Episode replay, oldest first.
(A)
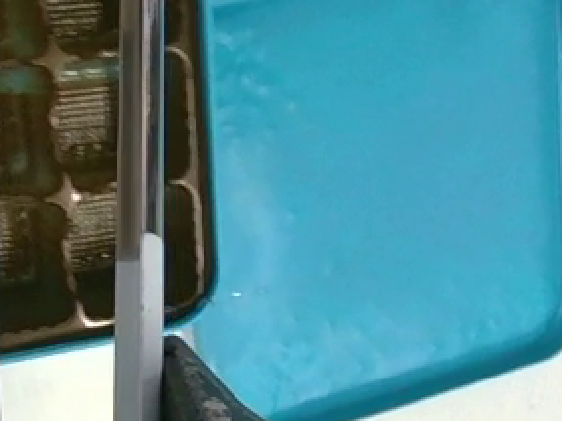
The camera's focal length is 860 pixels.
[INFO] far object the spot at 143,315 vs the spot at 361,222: spot at 361,222
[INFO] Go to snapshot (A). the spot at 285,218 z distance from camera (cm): 35.7
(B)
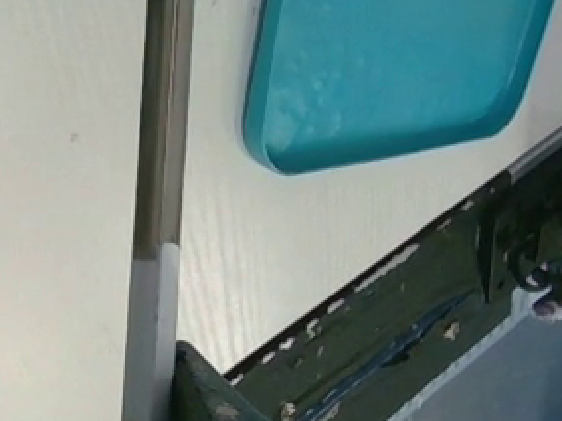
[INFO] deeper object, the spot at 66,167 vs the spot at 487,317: spot at 487,317
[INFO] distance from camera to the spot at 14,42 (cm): 25.2
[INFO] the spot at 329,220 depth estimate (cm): 40.7
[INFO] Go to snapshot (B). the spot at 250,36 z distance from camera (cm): 32.6
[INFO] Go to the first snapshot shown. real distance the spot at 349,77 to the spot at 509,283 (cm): 12.8
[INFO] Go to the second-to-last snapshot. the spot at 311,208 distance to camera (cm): 36.2
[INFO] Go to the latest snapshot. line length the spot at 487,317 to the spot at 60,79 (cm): 36.8
